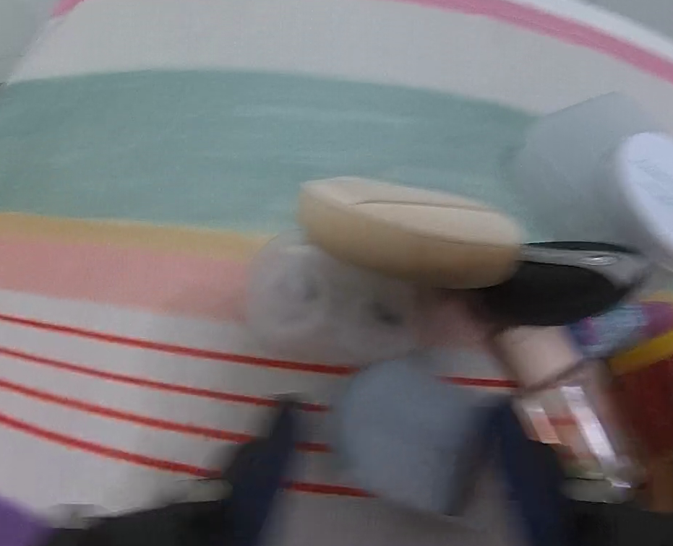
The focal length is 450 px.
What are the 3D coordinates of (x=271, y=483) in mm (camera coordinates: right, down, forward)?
(-15, 44, 85)

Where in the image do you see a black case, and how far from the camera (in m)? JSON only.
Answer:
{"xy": [561, 282], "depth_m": 0.105}

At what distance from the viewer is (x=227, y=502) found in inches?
2.98

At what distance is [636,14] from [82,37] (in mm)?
701

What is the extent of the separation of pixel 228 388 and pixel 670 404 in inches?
4.62

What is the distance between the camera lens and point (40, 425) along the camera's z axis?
0.110 meters

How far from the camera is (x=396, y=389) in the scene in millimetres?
110

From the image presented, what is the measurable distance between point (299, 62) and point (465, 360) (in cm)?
13.7

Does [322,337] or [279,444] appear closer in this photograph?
[279,444]

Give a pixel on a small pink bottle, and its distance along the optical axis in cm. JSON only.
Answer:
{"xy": [546, 376], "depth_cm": 11.3}

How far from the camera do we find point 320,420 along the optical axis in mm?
116

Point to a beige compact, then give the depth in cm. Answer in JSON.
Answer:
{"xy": [402, 232], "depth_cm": 9.4}

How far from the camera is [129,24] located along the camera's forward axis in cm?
19.0

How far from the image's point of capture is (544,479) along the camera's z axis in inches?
3.03

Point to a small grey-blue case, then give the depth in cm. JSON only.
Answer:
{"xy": [402, 441], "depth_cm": 10.4}

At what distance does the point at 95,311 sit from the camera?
0.414ft

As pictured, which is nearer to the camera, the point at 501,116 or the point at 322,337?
the point at 322,337

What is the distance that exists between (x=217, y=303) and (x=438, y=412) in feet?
0.229

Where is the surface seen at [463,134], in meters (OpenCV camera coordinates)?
(0.048, -0.054, 0.161)

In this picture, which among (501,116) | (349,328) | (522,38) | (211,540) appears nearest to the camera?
(211,540)

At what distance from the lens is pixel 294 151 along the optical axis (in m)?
0.154
